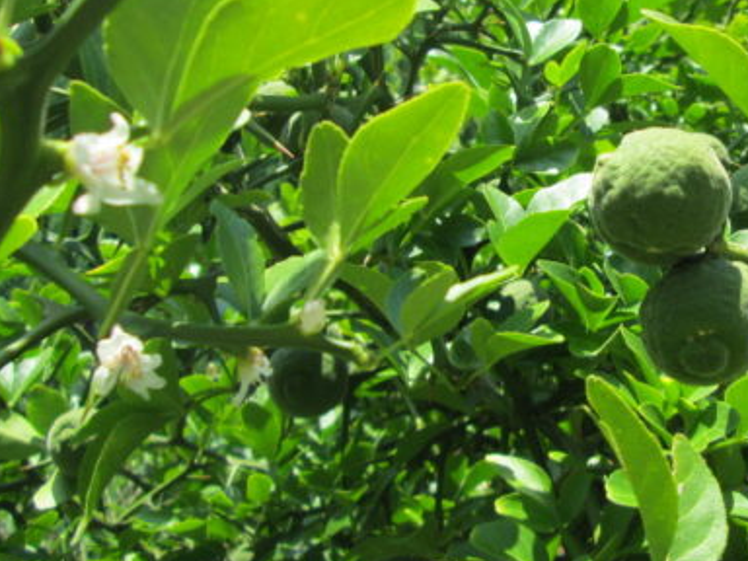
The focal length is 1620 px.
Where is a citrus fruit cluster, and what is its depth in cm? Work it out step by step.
Location: (684, 238)
Endpoints: (639, 131), (729, 378)
Size in pixels = √((729 − 639)² + (378 − 131)²) = 263 px
True size ≈ 7.1 cm
Distance = focal length × true size / size in pixels = 1620 × 7.1 / 263 = 43.7 cm
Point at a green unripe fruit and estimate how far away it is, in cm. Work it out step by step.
Location: (661, 195)
Endpoints: (597, 228), (725, 160)
Size in pixels = √((725 − 597)² + (228 − 160)²) = 145 px
True size ≈ 3.9 cm
Distance = focal length × true size / size in pixels = 1620 × 3.9 / 145 = 43.6 cm
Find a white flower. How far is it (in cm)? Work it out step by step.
Location: (108, 170)
Endpoints: (92, 133), (125, 205)
Size in pixels = √((125 − 92)² + (205 − 133)²) = 79 px
True size ≈ 1.4 cm
Distance = focal length × true size / size in pixels = 1620 × 1.4 / 79 = 28.7 cm
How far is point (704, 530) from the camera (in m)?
0.396
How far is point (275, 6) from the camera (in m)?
0.286
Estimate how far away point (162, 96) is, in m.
0.300
